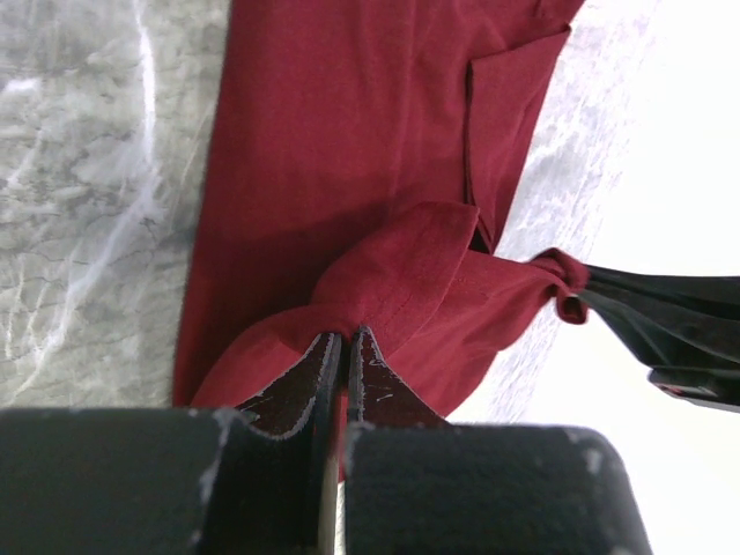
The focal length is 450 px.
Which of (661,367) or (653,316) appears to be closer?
(653,316)

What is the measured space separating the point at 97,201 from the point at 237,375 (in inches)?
3.30

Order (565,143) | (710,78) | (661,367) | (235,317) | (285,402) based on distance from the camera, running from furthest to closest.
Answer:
(710,78) > (565,143) > (661,367) > (235,317) > (285,402)

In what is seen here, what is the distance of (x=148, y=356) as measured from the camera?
0.180 m

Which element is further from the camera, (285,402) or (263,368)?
(263,368)

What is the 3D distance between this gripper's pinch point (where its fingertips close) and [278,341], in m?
0.039

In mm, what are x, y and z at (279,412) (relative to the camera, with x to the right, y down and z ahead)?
(-15, 23, 78)

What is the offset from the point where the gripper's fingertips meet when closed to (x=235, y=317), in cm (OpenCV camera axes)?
(-5.3, -0.1, 5.1)

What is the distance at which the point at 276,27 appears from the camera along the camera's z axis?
0.514ft

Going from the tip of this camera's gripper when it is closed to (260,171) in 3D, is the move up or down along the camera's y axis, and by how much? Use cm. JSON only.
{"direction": "up", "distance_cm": 6.0}

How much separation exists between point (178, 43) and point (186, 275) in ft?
0.271

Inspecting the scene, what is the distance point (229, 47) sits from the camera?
153 mm

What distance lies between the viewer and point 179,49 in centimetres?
14.3

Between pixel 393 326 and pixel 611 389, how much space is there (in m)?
0.626

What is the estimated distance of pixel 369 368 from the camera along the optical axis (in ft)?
0.337

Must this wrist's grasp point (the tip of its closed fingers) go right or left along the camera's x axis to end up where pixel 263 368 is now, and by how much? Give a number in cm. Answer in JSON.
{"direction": "left", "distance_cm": 3.8}

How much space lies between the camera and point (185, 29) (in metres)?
0.142

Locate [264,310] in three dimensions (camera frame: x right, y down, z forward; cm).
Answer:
(-4.8, 1.4, 21.0)

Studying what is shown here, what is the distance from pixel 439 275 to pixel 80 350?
0.469 feet

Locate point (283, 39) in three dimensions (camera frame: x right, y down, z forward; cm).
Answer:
(-3.0, -8.6, 16.0)

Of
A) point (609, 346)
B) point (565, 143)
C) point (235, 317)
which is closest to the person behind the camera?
point (235, 317)

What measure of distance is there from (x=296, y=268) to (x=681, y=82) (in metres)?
0.617

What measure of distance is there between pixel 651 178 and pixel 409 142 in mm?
523

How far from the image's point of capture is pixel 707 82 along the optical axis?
1.828 ft

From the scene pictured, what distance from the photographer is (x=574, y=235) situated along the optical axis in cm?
55.5

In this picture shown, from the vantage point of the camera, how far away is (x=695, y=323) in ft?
0.765
